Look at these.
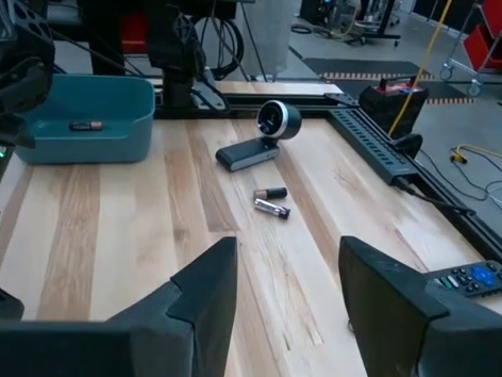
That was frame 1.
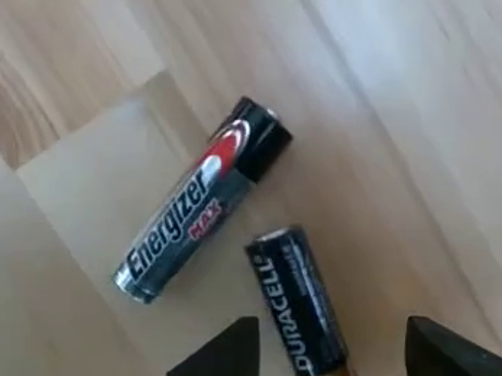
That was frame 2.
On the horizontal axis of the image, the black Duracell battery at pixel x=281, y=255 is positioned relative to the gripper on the left.
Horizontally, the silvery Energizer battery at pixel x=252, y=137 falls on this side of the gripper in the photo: left
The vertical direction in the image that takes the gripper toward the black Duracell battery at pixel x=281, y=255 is up.
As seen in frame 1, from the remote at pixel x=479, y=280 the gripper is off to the left.
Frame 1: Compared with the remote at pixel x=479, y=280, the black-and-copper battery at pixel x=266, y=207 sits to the left in the photo.
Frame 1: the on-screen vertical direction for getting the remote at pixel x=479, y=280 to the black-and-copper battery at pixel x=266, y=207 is up
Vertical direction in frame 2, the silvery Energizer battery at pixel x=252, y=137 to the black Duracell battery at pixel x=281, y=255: down.
